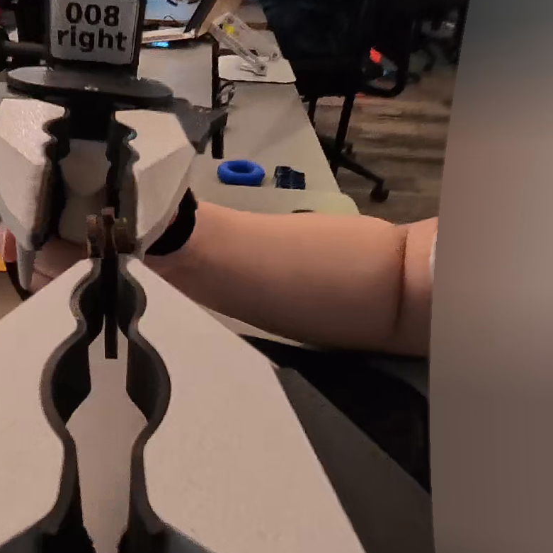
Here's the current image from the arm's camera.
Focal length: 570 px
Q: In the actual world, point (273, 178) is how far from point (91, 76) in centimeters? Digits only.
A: 60.8
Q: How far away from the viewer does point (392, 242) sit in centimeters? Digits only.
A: 41.8
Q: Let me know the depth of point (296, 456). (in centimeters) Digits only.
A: 8.2
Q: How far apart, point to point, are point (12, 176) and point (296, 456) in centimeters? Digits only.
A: 11.5
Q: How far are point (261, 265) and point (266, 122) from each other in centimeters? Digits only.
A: 75.8
